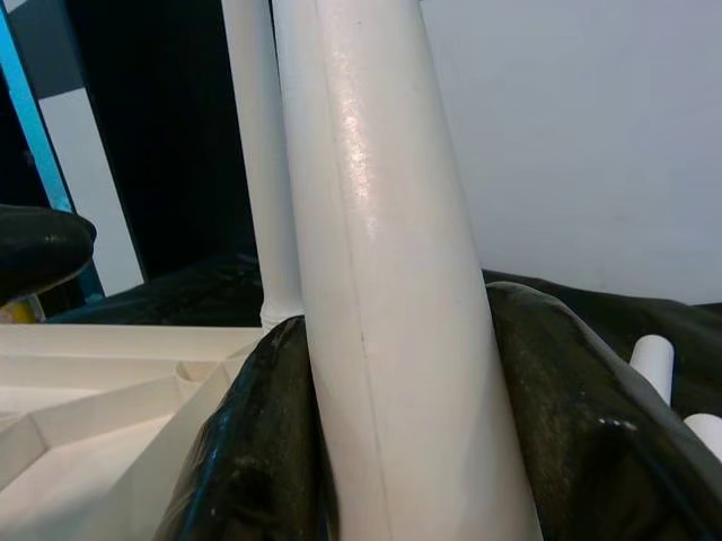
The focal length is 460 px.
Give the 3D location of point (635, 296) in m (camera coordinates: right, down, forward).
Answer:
(0.287, 0.034, 0.478)

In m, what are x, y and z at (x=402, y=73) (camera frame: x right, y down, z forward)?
(0.007, -0.034, 0.081)

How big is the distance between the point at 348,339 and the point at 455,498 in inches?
1.07

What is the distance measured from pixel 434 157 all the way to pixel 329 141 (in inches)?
0.73

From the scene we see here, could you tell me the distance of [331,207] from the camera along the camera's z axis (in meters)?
0.076

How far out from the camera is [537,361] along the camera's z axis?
0.064 meters

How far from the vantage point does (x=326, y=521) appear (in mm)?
70

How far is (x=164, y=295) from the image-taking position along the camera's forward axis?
77.0 cm

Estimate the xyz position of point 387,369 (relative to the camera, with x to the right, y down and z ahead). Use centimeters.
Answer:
(0.4, 1.6, 6.8)

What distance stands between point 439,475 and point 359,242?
36mm

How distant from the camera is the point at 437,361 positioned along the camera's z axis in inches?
2.71

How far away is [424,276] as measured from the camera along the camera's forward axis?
0.072 meters

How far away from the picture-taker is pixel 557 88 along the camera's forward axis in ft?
1.610

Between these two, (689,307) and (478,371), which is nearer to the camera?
(478,371)

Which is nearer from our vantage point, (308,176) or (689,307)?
(308,176)

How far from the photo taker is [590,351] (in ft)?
0.206

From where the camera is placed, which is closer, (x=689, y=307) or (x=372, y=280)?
(x=372, y=280)

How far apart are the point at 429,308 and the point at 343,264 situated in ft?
0.050

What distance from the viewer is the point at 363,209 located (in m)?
0.074

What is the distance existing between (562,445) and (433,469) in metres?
0.018
